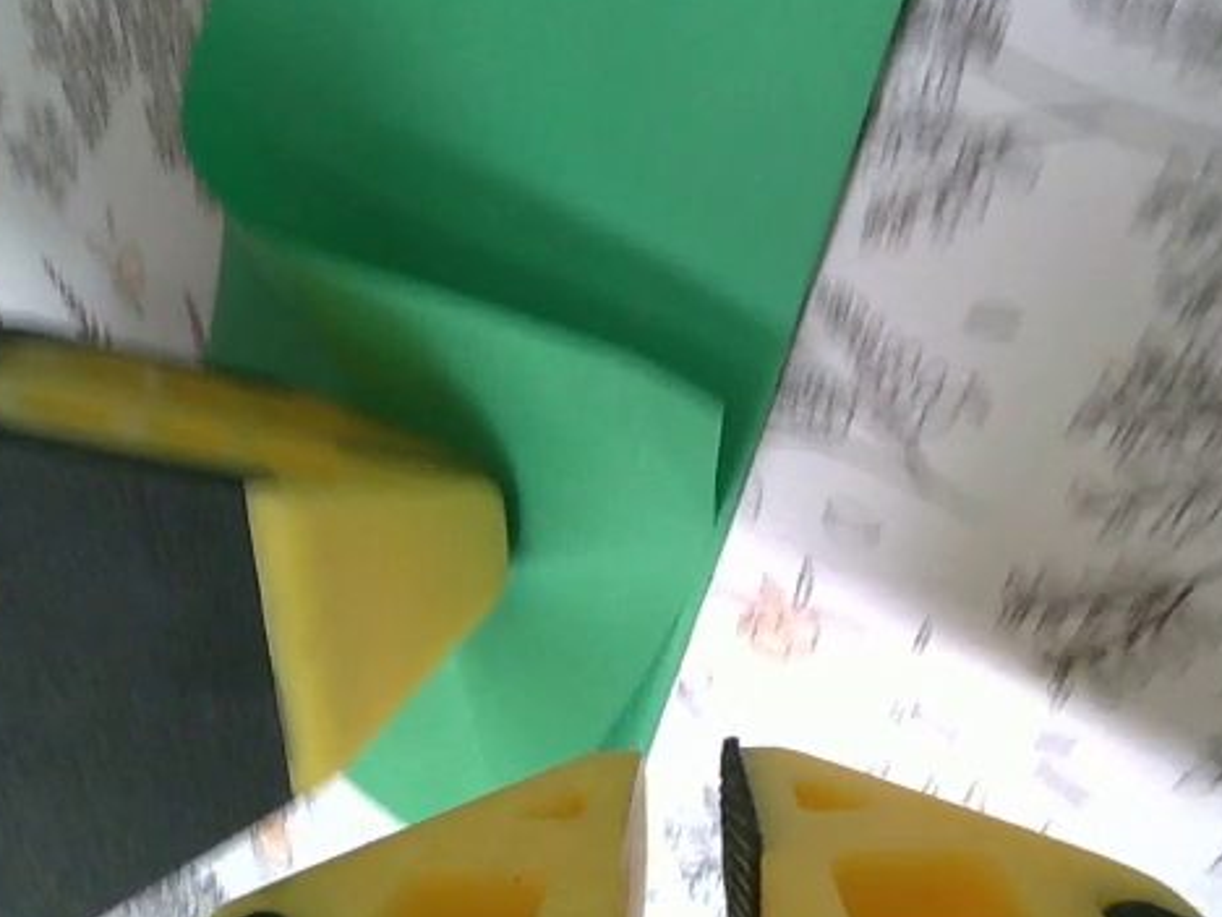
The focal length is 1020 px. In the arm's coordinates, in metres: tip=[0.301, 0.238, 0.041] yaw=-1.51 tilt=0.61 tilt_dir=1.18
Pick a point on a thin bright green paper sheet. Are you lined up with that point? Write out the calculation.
Thin bright green paper sheet: pixel (541, 58)
Spot straight below the gripper: (823, 670)
Gap right in the image: about -0.036 m
Gap up in the image: about 0.070 m
Image right, in the arm's axes = (cos(yaw), sin(yaw)) = (cos(-1.51), sin(-1.51)) = (0.061, -0.998)
Image up, in the arm's axes = (-sin(yaw), cos(yaw)) = (0.998, 0.061)
Move = gap right * image right + gap up * image up = -0.036 * (0.061, -0.998) + 0.070 * (0.998, 0.061) = (0.068, 0.040) m
Target = tip + move = (0.301, 0.238) + (0.068, 0.040) = (0.369, 0.278) m
Distance to move = sqrt(0.068^2 + 0.040^2) = 0.079 m
Lined up (within 0.02 m)? 0.079 >= 0.02, so no
